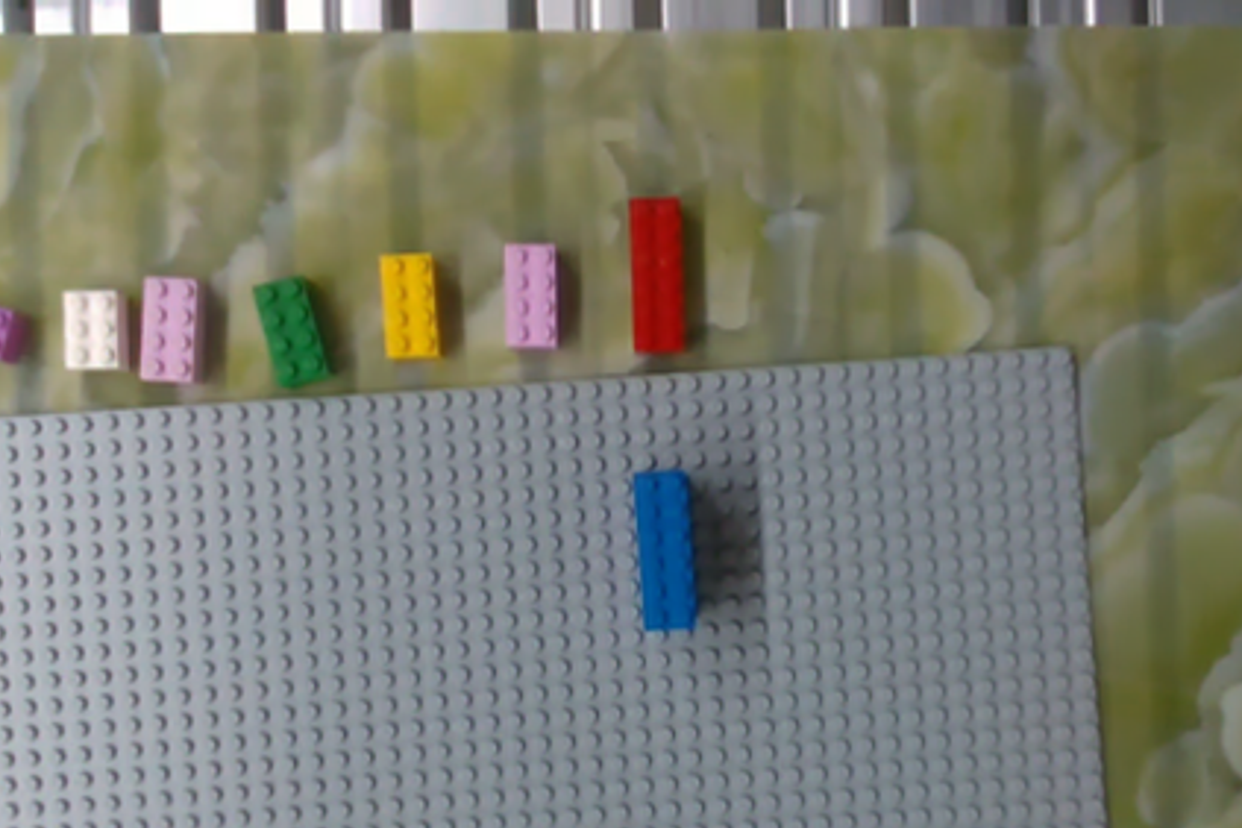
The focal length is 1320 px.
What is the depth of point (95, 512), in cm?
41.5
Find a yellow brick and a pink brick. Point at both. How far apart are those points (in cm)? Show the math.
Yellow brick: at (412, 333), depth ≈ 41.0 cm
Pink brick: at (529, 259), depth ≈ 41.2 cm
Offset across the image ≈ 4.3 cm
Depth offset = 41.2 - 41.0 = 0.2 cm
Total distance = √(offset across the image² + depth offset²) = √(4.3² + 0.2²) = 4.3 cm
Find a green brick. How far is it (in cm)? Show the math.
Pixel: (295, 339)
Edges: (278, 280), (305, 382)
Apparent size = √((305 - 278)² + (382 - 280)²) = 106 px
Actual size ≈ 3.2 cm
Depth = focal length · actual size / apparent size = 1320 · 3.2 / 106 = 39.8 cm
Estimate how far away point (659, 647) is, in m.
0.418
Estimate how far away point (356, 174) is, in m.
0.419
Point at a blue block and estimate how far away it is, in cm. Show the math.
Pixel: (665, 538)
Edges: (661, 470), (670, 629)
Apparent size = √((670 - 661)² + (629 - 470)²) = 159 px
Actual size ≈ 4.7 cm
Depth = focal length · actual size / apparent size = 1320 · 4.7 / 159 = 39.0 cm
